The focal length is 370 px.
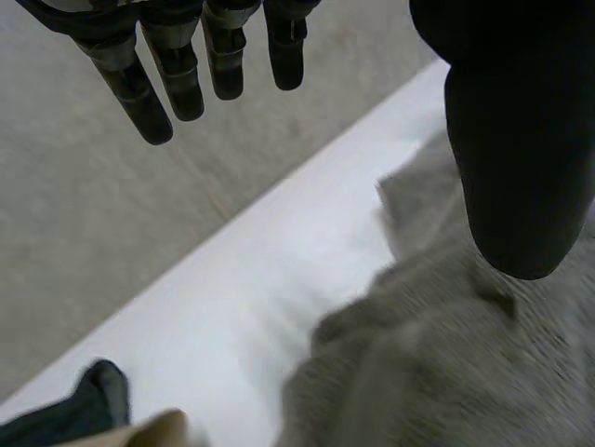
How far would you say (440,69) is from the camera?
0.717 m

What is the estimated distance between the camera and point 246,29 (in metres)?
0.649

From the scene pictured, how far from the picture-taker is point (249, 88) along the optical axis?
0.674m

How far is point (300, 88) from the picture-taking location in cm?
72.2

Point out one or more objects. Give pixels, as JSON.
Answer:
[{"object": "towel", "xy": [446, 373]}]

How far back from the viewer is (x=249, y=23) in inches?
25.54
